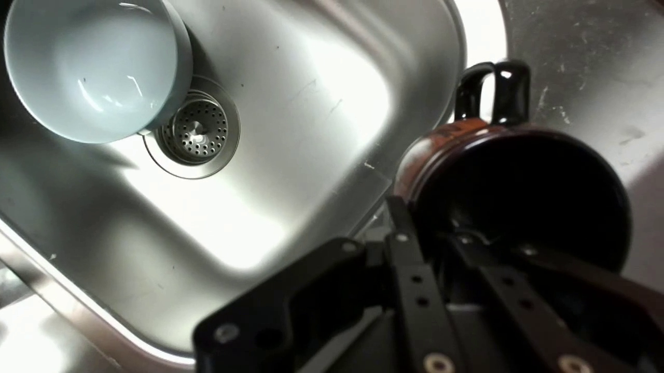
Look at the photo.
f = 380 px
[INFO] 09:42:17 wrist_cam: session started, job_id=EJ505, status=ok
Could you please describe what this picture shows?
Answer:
A black gripper reaches toward a dark mug at the edge of a stainless steel sink, with a pale bowl near the drain.
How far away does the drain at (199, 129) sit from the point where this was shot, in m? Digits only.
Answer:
0.423
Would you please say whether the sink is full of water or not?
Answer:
Not full of water
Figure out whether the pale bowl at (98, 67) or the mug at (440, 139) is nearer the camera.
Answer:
mug
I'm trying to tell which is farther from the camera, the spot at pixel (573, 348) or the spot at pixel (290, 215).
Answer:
spot at pixel (290, 215)
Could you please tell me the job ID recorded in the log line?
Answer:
The job ID is EJ505.
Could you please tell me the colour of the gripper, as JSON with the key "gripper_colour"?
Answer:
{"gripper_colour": "black"}
